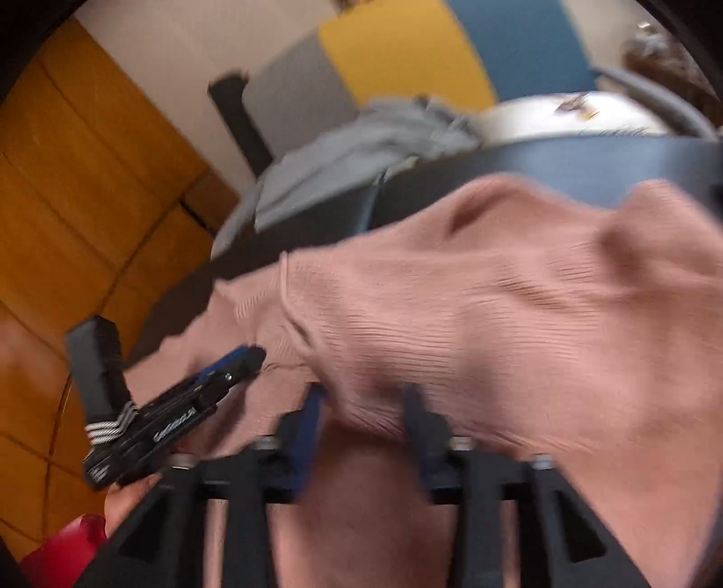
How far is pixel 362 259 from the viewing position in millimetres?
166

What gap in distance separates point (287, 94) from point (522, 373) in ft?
3.288

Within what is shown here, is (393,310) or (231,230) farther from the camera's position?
(231,230)

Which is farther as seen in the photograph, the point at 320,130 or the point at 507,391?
the point at 320,130

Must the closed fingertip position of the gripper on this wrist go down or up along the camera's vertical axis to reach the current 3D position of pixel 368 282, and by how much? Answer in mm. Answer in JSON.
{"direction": "up", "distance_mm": 55}

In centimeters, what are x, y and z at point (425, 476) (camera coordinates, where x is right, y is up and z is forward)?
(1.8, -4.3, 6.5)

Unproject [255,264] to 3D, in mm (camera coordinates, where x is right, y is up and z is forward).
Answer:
(-142, 72, 363)

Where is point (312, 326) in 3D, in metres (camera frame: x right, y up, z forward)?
(-0.024, -0.005, 0.143)

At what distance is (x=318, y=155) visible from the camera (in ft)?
2.094

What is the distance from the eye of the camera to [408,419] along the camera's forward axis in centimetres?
9.0

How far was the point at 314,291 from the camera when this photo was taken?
0.156m

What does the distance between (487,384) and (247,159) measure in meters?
1.215

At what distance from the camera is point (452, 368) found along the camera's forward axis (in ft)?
0.376

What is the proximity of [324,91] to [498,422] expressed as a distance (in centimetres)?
93.6

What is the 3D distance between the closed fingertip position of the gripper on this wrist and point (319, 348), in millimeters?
30

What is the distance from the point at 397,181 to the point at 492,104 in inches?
23.25

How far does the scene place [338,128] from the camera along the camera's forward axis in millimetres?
734

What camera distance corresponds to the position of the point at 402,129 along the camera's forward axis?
53.6 cm

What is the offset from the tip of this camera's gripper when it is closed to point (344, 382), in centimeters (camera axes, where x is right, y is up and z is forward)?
(-0.8, 0.5, 0.3)

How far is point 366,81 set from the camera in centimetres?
59.7

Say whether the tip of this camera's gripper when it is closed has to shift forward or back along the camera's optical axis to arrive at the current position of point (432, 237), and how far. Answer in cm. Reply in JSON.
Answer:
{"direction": "forward", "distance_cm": 5.2}

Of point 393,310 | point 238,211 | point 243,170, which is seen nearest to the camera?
point 393,310

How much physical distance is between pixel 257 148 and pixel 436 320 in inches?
44.11

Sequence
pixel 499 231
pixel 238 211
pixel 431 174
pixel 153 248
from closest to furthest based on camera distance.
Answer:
1. pixel 499 231
2. pixel 431 174
3. pixel 238 211
4. pixel 153 248

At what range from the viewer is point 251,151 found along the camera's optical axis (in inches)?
36.57

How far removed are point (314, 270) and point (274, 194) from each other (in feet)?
2.156

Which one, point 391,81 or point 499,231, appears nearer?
point 499,231
